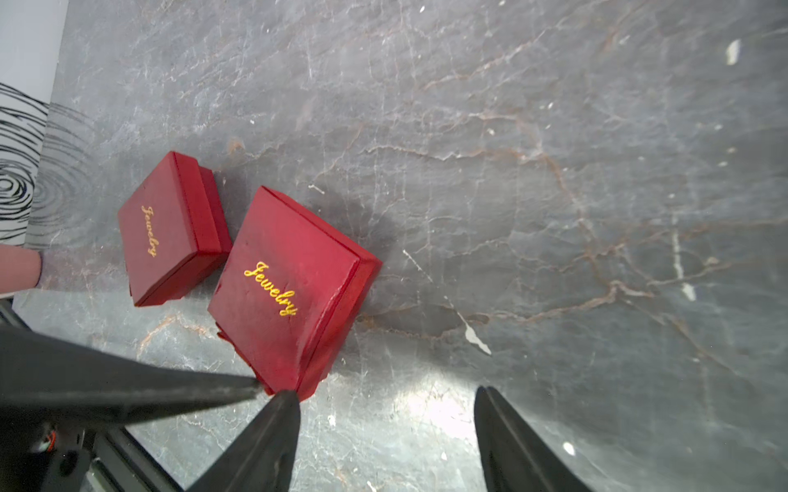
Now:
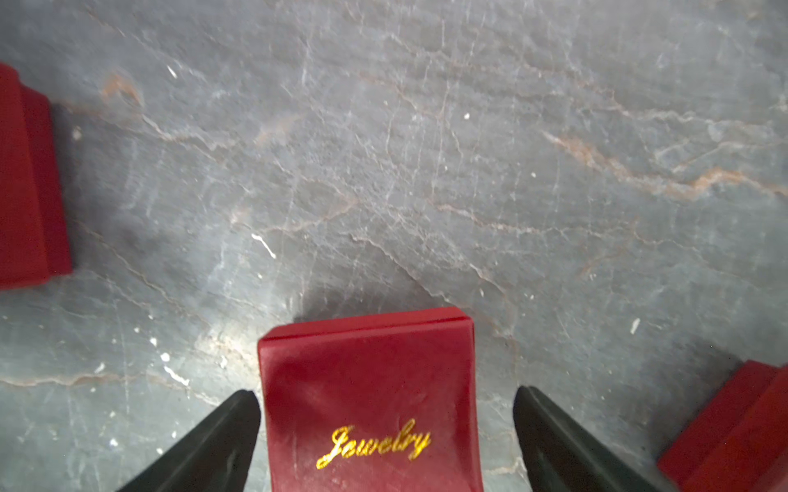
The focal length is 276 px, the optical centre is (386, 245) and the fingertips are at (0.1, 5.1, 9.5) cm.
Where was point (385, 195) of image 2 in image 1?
[381, 107]
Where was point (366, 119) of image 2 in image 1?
[352, 68]
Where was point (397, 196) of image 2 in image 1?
[389, 102]
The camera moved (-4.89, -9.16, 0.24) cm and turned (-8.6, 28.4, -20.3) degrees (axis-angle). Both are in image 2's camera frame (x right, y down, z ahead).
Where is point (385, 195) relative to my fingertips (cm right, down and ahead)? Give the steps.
In image 1: (381, 107)
Lens distortion: small
Without the rotation = (381, 107) rotated by (8.6, -28.4, 20.3) degrees = (297, 15)
Parallax in y = 15 − 195 = -180 px
Pixels from centre = 15 − 245 = -230 px
Depth = (focal length × move down − pixels from centre × move ahead) ÷ parallax = (276 × (-9.16) − (-230) × 0.24) ÷ (-180) = (-2528.16 − (-55.2)) ÷ (-180) = -2472.96 ÷ (-180) = 13.7 cm
Right of the camera ≈ 0.0 cm
Down from the camera ≈ -2.3 cm
Offset = (right, down, depth) − fingertips = (0.0, -2.3, 13.7) − (0.1, 5.1, 9.5) = (-0.1, -7.4, 4.2) cm
Would closing now pinch that exact spot? no
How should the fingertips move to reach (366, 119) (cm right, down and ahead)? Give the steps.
In image 1: (352, 68)
Lens distortion: small
Without the rotation = (352, 68) rotated by (8.6, -28.4, 20.3) degrees = (278, -61)
Parallax in y = -61 − 119 = -180 px
Pixels from centre = -61 − 245 = -306 px
Depth = (focal length × move down − pixels from centre × move ahead) ÷ parallax = (276 × (-9.16) − (-306) × 0.24) ÷ (-180) = (-2528.16 − (-73.44)) ÷ (-180) = -2454.72 ÷ (-180) = 13.6 cm
Right of the camera ≈ -1.0 cm
Down from the camera ≈ -5.8 cm
Offset = (right, down, depth) − fingertips = (-1.0, -5.8, 13.6) − (0.1, 5.1, 9.5) = (-1.1, -10.9, 4.1) cm
Would closing now pinch that exact spot? no
